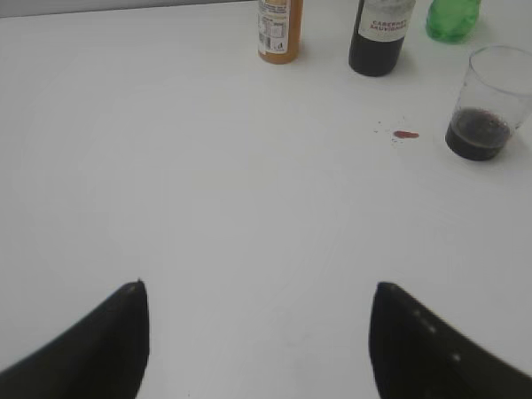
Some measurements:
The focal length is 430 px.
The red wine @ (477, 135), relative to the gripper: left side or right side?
Right.
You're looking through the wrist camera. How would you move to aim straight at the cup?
8.0 inches to the right, 0.6 inches up.
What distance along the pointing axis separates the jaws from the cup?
11.0 inches.
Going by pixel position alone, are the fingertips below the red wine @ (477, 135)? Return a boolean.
True.
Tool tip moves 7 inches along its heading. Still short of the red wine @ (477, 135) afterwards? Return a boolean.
True
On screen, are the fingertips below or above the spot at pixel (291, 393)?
Above.
